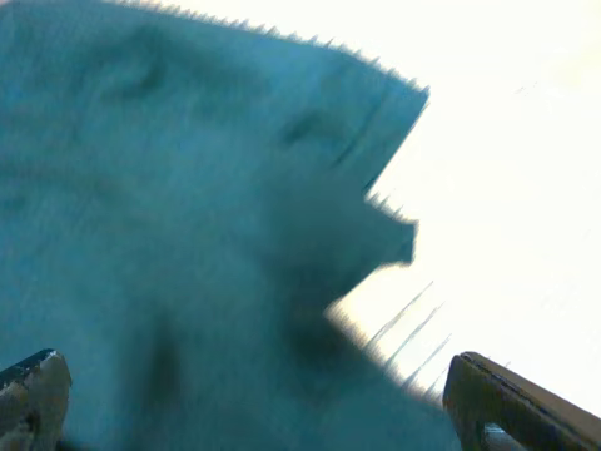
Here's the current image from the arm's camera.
pointing at the garment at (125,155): required horizontal and vertical move
Report lengths in inches. No need to be exact.
=> Left 2in; up 1in
Would the hand remain short of the garment following a 8in forward move along its axis? True or false?
=> False
